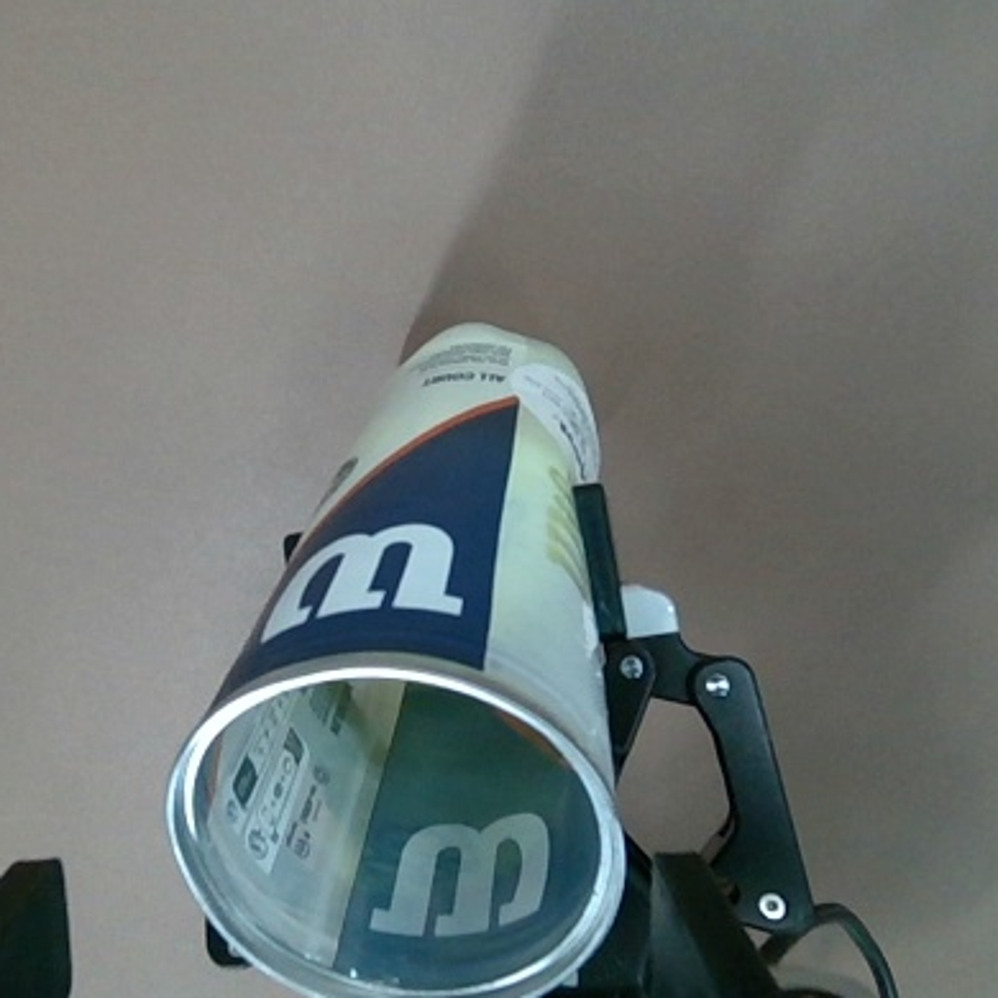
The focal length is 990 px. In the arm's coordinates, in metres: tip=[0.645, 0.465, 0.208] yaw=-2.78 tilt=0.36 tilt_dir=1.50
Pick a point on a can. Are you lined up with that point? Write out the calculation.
Can: at (395, 825)
Going straight down, the gripper lands at: (404, 708)
Gap right in the image ≈ 0.001 m
Gap up in the image ≈ -0.010 m
Image right, in the arm's axes = (cos(yaw), sin(yaw)) = (cos(-2.78), sin(-2.78)) = (-0.935, -0.354)
Image up, in the arm's axes = (-sin(yaw), cos(yaw)) = (0.354, -0.935)
Move = gap right · image right + gap up · image up = 0.001 · (-0.935, -0.354) + (-0.010) · (0.354, -0.935) = (-0.004, 0.009) m
Target = tip + move = (0.645, 0.465) + (-0.004, 0.009) = (0.641, 0.474) m
Distance to move = √((-0.004)² + 0.009²) = 0.010 m
Lined up (within 0.02 m)? 0.010 < 0.02, so yes
